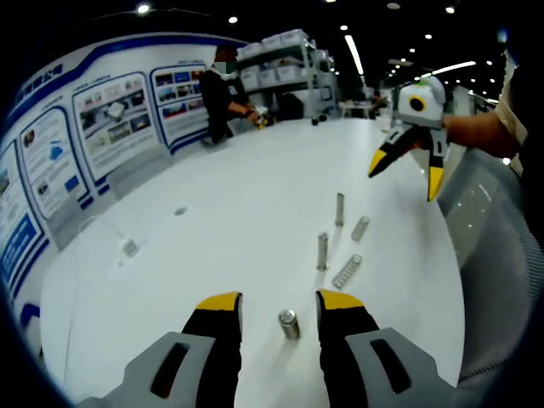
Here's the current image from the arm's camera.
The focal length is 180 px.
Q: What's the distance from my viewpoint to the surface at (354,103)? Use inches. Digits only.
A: 172.0
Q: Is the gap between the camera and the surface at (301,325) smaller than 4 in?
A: no
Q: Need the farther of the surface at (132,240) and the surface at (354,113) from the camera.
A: surface at (354,113)
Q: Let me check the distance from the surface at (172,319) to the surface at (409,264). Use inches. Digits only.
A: 13.1
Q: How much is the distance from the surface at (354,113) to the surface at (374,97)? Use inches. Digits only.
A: 40.3
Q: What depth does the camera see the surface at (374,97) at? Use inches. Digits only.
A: 161.0
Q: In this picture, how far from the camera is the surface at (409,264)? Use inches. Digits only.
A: 7.5
